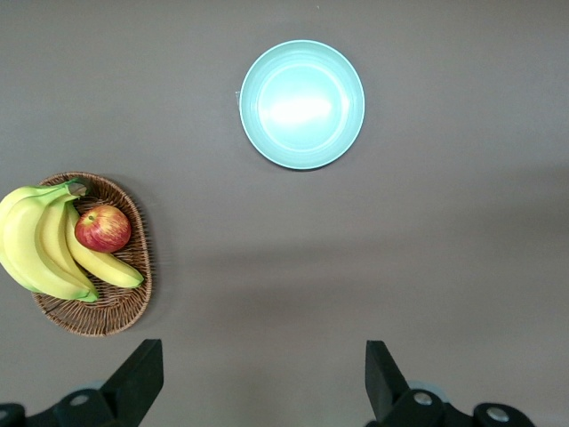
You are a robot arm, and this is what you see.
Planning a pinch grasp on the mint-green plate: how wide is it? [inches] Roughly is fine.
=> Roughly 8 inches
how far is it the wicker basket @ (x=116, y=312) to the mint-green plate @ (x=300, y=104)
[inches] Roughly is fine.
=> Roughly 19 inches
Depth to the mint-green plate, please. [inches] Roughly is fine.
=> Roughly 22 inches
